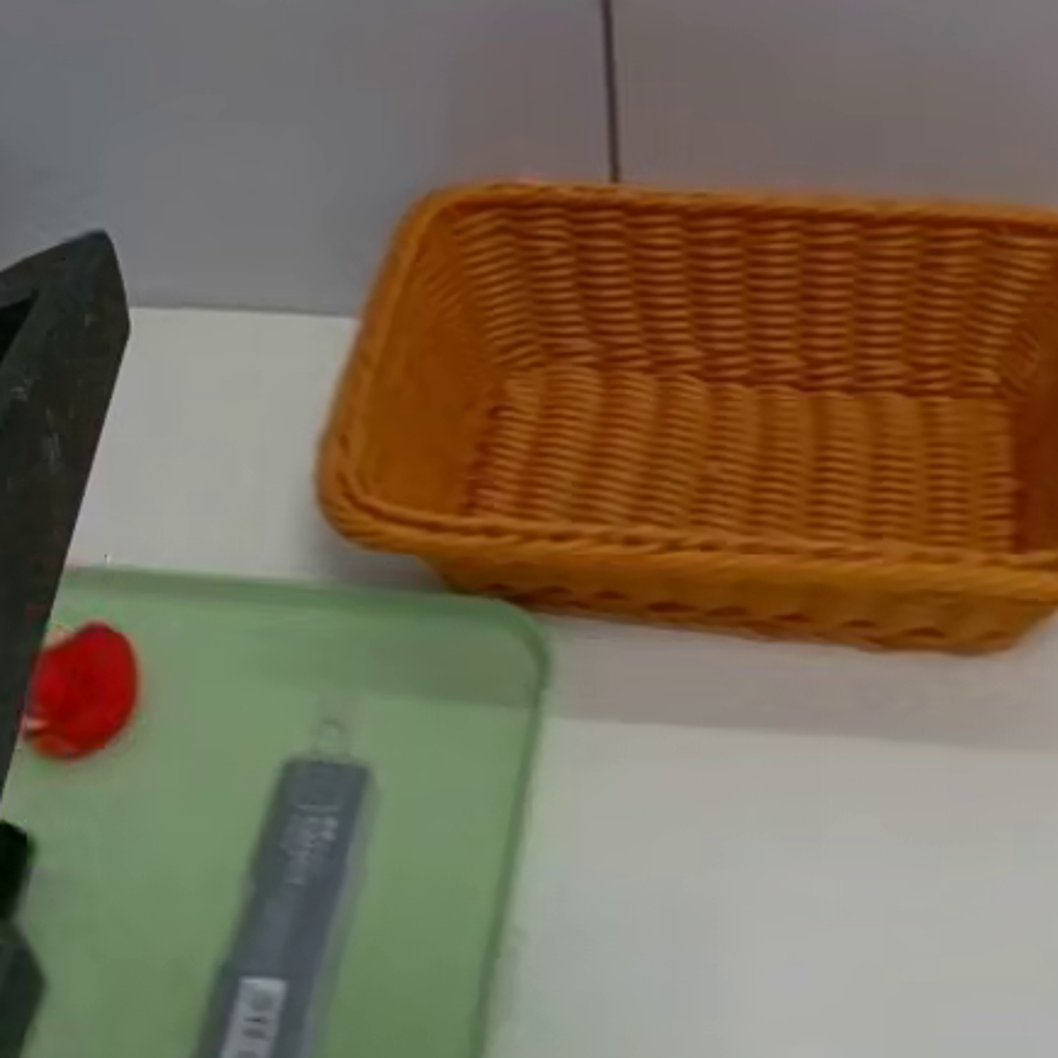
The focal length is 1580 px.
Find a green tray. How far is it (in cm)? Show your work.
Position in the image: (273, 660)
Edge pixels: (35, 868), (505, 905)
Apparent size = sqrt((505 - 35)**2 + (905 - 868)**2) = 471 px
True size ~ 16.2 cm
Depth = focal length * true size / apparent size = 1580 * 16.2 / 471 = 54.3 cm
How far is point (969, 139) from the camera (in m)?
0.628
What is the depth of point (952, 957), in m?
0.504
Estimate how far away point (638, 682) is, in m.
0.586
